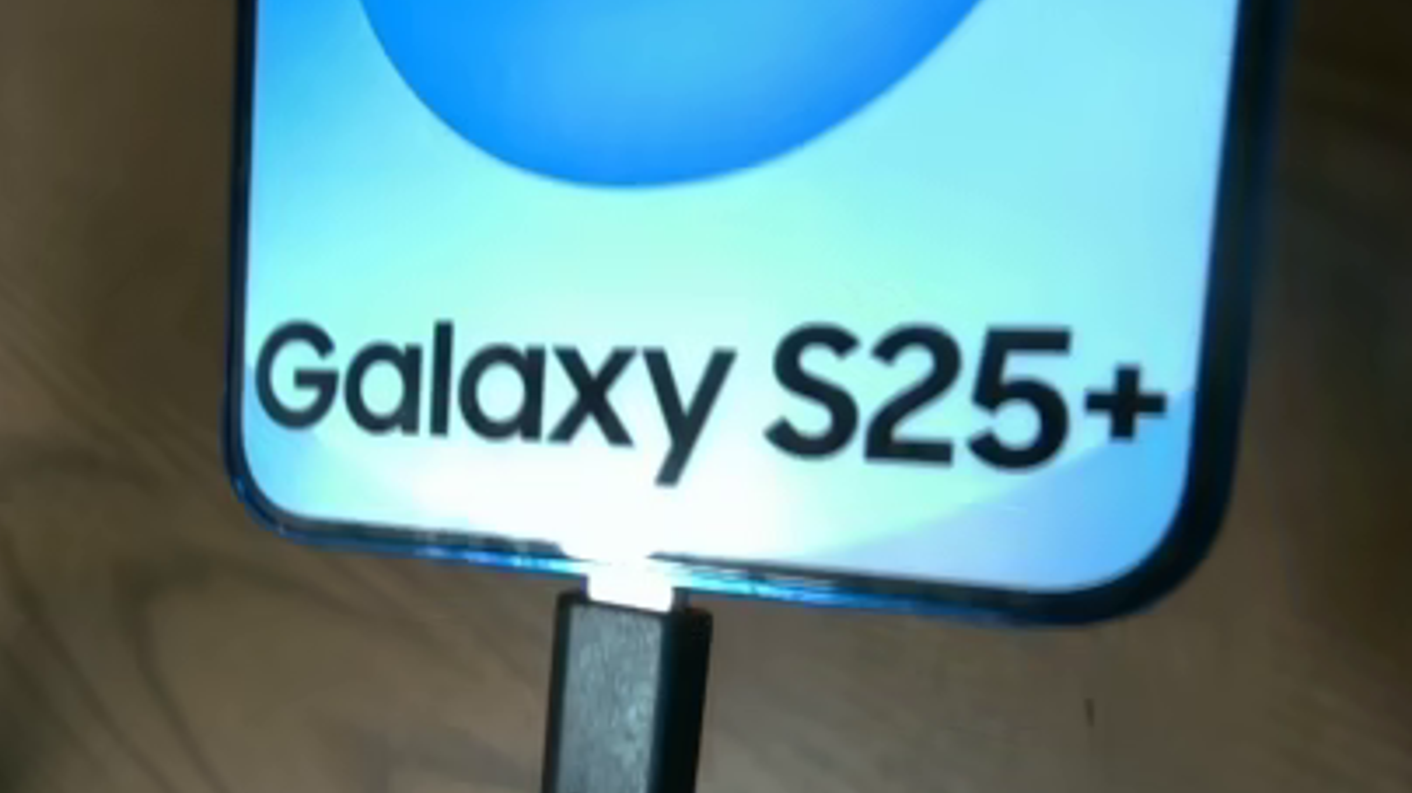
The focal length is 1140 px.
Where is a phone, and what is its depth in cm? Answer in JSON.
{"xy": [746, 260], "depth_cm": 7.8}
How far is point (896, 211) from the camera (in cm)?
7.4
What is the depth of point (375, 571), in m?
0.33
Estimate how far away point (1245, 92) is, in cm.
6.6
